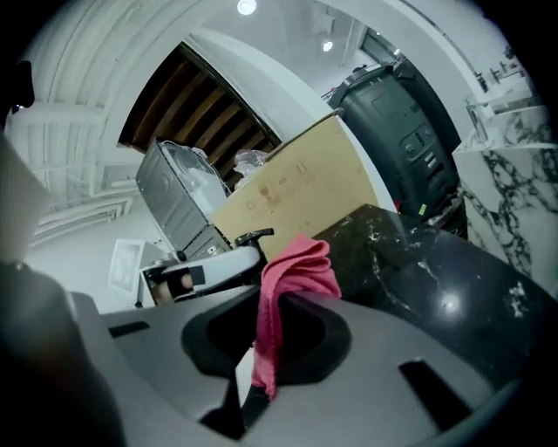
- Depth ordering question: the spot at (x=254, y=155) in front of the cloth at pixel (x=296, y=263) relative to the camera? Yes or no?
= No.
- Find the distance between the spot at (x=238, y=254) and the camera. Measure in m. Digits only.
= 0.129
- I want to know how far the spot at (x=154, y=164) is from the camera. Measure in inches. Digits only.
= 29.4
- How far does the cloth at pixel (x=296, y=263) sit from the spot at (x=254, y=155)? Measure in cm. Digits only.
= 50.7
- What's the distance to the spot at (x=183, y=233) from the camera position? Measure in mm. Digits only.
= 848
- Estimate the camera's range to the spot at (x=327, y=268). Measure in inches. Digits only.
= 4.2
